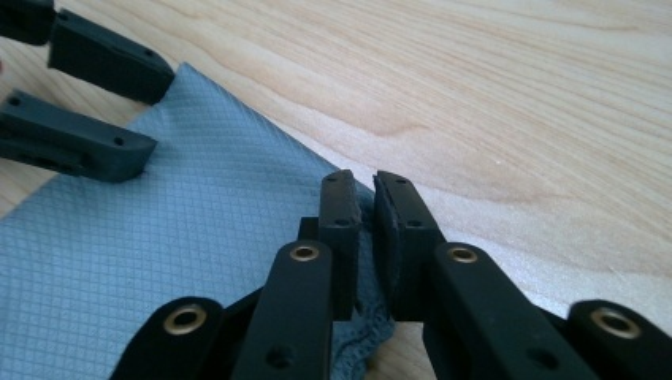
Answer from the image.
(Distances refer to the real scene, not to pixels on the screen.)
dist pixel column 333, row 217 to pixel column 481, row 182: 2.6 in
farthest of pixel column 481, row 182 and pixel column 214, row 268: pixel column 481, row 182
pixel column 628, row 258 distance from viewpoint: 4.0 in
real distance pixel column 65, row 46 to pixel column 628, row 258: 7.9 in
